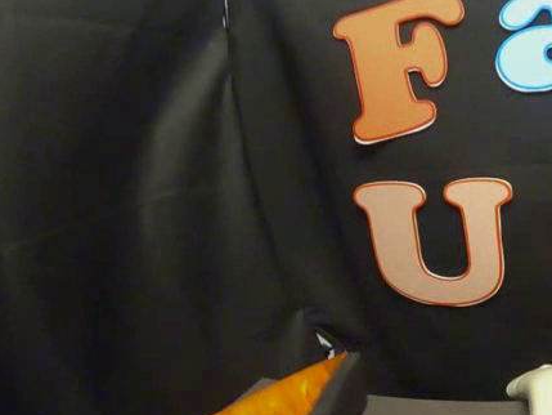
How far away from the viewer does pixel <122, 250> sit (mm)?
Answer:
~783 mm
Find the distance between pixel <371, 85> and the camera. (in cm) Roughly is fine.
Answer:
~86 cm
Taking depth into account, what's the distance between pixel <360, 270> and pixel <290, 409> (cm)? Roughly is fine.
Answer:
~93 cm
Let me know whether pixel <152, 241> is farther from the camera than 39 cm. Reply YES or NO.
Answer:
YES
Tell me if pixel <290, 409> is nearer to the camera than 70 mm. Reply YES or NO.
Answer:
NO
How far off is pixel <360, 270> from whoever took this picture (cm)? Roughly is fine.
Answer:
~102 cm
